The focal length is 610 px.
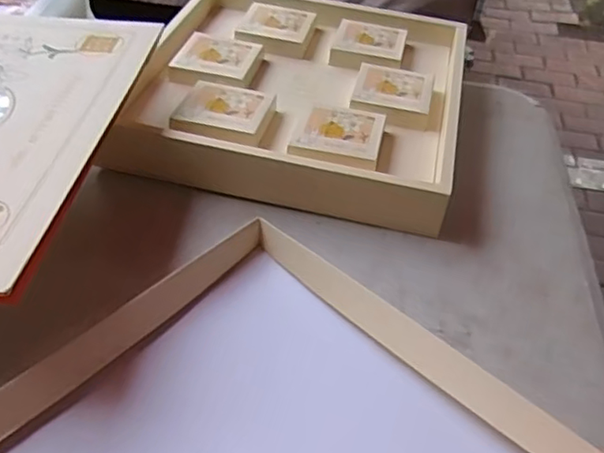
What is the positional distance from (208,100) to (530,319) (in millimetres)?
372

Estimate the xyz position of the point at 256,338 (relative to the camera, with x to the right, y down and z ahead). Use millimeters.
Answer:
(-34, 87, 479)

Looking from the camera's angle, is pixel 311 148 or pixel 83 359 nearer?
pixel 83 359

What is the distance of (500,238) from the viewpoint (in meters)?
0.585

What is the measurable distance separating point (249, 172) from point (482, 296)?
0.813 ft

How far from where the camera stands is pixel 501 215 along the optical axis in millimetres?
606

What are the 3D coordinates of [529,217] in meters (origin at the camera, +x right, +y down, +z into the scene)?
(0.228, -0.009, 0.603)

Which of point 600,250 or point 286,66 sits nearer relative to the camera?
point 286,66

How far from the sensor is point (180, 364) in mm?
471

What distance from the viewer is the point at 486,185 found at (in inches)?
24.93

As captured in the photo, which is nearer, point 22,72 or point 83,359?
point 83,359

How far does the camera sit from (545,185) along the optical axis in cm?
64.4

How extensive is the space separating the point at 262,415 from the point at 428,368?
0.427 ft

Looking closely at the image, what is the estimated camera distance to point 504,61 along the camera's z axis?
2.558 meters

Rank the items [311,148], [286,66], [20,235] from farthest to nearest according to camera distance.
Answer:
1. [286,66]
2. [311,148]
3. [20,235]

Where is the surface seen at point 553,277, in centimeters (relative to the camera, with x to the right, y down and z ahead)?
(23.0, 4.7, 55.0)

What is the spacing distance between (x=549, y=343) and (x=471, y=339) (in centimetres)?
6.6

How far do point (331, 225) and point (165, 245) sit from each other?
0.161 m

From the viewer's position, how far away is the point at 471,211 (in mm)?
612

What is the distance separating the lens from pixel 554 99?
92.49 inches

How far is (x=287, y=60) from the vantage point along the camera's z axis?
748 millimetres

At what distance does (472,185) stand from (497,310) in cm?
16.1

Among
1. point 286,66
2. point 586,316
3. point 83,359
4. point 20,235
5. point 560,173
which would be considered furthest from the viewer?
point 286,66
